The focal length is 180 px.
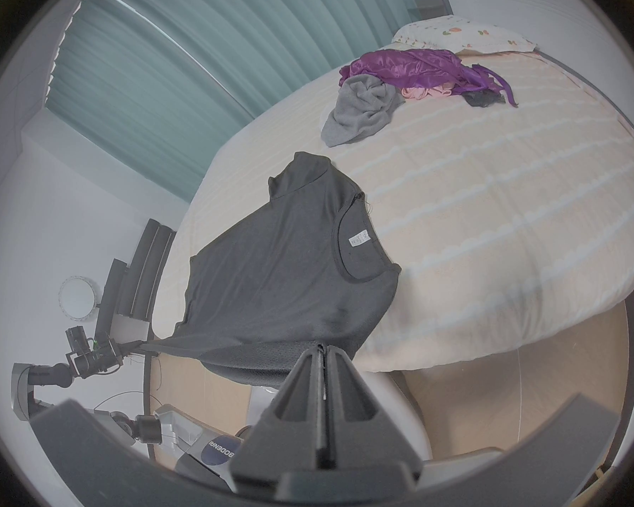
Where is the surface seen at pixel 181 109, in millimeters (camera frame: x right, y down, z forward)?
(-1248, -1321, 1174)

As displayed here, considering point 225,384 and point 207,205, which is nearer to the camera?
point 207,205

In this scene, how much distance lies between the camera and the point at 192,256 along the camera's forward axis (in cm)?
62.8

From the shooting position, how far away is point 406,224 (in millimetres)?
257

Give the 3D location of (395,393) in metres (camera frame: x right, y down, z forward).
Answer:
(0.168, 0.302, 0.317)

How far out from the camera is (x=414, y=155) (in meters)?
0.293

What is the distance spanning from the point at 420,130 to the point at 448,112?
0.300ft

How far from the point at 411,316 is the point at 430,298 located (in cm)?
3.3

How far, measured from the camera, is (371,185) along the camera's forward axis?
0.320 meters

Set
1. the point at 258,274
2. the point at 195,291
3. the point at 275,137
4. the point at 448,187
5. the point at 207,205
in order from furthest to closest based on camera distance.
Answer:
1. the point at 207,205
2. the point at 275,137
3. the point at 195,291
4. the point at 258,274
5. the point at 448,187

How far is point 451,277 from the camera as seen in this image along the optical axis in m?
0.197

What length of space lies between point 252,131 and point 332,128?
840 mm

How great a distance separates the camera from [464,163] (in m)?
0.234

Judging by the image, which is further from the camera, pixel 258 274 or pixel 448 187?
pixel 258 274

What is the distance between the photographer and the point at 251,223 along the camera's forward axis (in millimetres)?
471

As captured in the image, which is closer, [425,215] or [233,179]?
[425,215]

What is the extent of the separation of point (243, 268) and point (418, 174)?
0.404m

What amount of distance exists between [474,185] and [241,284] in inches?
18.71

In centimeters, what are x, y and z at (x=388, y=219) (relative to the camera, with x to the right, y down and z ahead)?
(11.3, -5.4, 27.8)

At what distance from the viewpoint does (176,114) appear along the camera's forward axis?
120.3cm

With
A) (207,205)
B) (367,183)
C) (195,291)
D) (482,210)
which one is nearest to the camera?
(482,210)

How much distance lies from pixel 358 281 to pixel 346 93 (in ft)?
1.361

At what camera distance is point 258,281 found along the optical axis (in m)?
0.364
